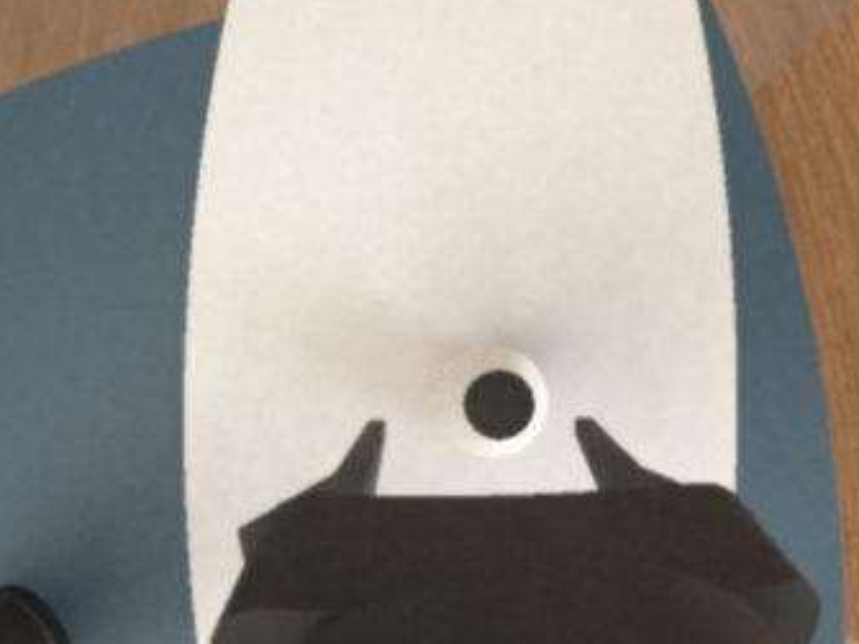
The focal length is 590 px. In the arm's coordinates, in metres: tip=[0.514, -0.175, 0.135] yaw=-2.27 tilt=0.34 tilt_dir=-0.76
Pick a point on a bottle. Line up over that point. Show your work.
Bottle: pixel (491, 401)
Where the gripper would land: (465, 409)
Offset right in the image ≈ 0.011 m
Offset up in the image ≈ 0.003 m
Image right, in the arm's axes = (cos(yaw), sin(yaw)) = (cos(-2.27), sin(-2.27)) = (-0.644, -0.765)
Image up, in the arm's axes = (-sin(yaw), cos(yaw)) = (0.765, -0.644)
Move = offset right × image right + offset up × image up = 0.011 × (-0.644, -0.765) + 0.003 × (0.765, -0.644) = (-0.005, -0.010) m
Goal = tip + move = (0.514, -0.175) + (-0.005, -0.010) = (0.509, -0.185) m
Distance to move = √((-0.005)² + (-0.010)²) = 0.011 m
Already lined up (within 0.02 m)? 0.011 < 0.02, so yes
